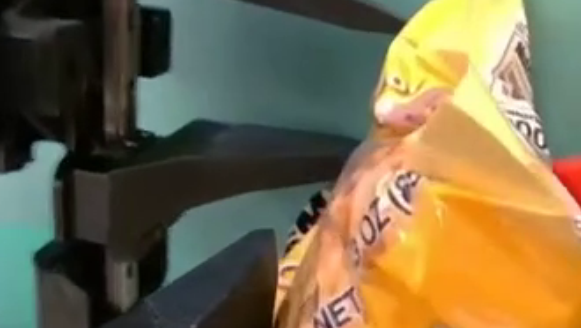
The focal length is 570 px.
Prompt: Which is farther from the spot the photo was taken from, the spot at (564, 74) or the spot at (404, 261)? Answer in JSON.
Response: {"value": "spot at (564, 74)"}

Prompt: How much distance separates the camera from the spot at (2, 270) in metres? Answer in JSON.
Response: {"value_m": 0.279}

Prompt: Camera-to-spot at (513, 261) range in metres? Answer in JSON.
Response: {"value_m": 0.066}

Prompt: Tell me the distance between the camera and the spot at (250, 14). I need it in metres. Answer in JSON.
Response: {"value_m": 0.213}

